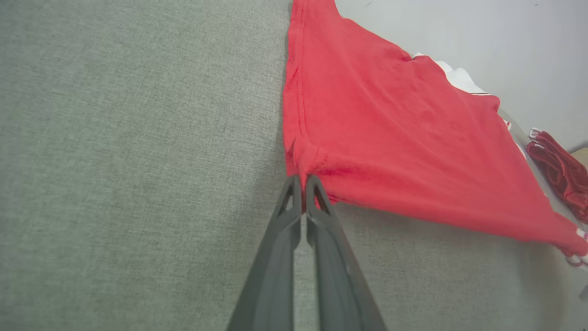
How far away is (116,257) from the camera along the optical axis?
0.104m

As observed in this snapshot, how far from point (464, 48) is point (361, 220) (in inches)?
28.76

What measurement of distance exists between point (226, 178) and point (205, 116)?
0.152 ft

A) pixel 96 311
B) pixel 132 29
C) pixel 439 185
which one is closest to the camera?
pixel 96 311

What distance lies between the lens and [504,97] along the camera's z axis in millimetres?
747

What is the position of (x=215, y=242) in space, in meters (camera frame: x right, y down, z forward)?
(-0.045, 0.038, 0.124)

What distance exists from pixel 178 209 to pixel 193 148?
0.130 feet

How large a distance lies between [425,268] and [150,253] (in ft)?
0.653

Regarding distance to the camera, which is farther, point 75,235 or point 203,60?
point 203,60

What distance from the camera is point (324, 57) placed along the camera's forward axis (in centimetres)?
23.0

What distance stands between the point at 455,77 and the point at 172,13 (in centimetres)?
46.9

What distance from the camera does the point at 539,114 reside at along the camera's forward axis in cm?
81.6

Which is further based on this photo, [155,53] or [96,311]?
[155,53]

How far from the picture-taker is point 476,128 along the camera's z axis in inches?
11.53

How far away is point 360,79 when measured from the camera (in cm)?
24.1

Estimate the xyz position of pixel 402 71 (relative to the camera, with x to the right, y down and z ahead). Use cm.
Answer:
(14.7, -14.1, 30.1)

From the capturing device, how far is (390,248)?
0.175 meters

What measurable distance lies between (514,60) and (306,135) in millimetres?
867

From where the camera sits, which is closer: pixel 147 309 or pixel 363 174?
pixel 147 309

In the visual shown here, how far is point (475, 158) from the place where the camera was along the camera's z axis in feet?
0.827

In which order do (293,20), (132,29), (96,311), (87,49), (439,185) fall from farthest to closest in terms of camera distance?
(293,20), (439,185), (132,29), (87,49), (96,311)

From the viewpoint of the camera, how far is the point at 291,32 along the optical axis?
0.230 meters

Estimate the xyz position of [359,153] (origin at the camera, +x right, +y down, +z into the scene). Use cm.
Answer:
(5.3, -1.8, 18.2)
